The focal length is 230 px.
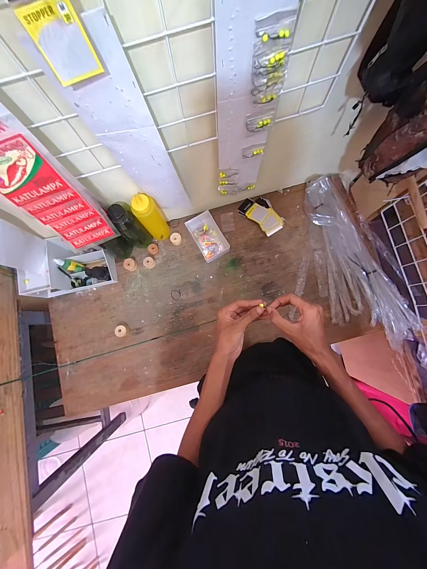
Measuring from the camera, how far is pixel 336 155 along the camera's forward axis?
24.63 inches

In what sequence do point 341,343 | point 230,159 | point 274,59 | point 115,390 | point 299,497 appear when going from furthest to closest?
point 341,343
point 115,390
point 230,159
point 274,59
point 299,497

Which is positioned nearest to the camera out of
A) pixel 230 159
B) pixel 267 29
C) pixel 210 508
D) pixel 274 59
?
pixel 210 508

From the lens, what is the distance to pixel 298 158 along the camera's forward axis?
60.0 cm

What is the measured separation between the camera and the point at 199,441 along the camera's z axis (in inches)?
15.76

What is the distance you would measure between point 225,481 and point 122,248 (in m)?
0.600

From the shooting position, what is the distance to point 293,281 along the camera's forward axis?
667mm

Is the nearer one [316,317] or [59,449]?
[316,317]

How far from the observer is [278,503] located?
220mm

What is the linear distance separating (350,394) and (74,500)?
175.3cm

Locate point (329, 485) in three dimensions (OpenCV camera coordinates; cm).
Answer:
(11.6, 20.2, 22.6)

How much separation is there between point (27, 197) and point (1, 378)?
0.497 m

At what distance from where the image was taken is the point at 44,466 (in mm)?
1220

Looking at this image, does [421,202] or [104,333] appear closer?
[421,202]

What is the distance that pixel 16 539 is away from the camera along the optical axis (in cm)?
53.2

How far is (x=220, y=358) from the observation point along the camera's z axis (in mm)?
441

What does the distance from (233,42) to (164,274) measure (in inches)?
20.65

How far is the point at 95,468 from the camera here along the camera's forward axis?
1263 millimetres

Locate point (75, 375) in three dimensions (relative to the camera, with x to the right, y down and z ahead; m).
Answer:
(-0.406, 0.269, 0.664)

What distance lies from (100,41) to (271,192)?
559 mm

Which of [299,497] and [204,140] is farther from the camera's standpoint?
[204,140]

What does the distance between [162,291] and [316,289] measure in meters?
0.457

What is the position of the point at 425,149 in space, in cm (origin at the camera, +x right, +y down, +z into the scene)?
(35.2, -22.4, 37.5)
